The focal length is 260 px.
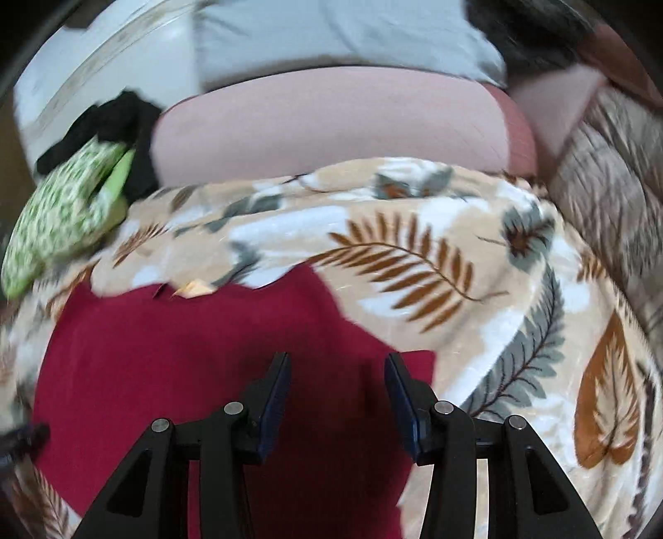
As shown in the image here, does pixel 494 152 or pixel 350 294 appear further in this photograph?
pixel 494 152

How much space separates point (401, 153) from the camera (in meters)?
0.322

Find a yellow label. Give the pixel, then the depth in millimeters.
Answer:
(194, 286), 222 millimeters

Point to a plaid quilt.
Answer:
(613, 174)

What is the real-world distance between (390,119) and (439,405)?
0.374 metres

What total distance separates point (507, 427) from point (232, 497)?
0.267 ft

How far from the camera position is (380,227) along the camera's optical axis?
264 millimetres

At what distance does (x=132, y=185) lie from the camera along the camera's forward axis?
1.099 feet

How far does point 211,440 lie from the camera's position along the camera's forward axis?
0.060m

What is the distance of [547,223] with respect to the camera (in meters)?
0.252

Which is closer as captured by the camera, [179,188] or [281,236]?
[281,236]

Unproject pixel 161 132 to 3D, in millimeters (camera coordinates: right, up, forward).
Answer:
(-314, 297, 320)

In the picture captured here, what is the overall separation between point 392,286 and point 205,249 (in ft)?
0.668

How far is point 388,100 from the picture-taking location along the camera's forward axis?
0.295 meters

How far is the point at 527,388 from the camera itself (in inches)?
5.80

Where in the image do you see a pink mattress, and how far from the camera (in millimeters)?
[331, 124], 312 millimeters

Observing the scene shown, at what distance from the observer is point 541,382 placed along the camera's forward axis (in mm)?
147

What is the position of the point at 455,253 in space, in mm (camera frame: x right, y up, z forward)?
(128, 43, 246)

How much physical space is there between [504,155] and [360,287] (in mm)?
353

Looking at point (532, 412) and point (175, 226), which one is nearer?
point (532, 412)
